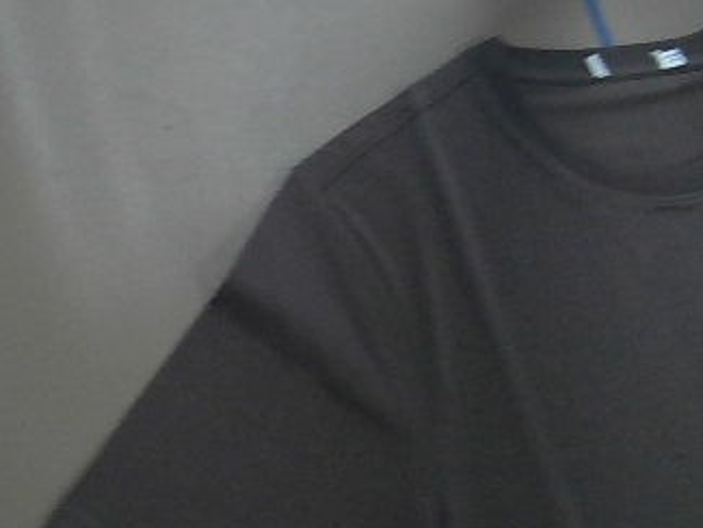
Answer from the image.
Relative to the camera, is pixel (x=366, y=126) farther off than pixel (x=210, y=446)?
A) No B) Yes
B)
What's the camera's distance to pixel (x=286, y=457)?
A) 435 millimeters B) 228 millimeters
A)
How far away from the viewer does pixel (x=353, y=107) sit?
A) 289 millimeters B) 523 millimeters
B)
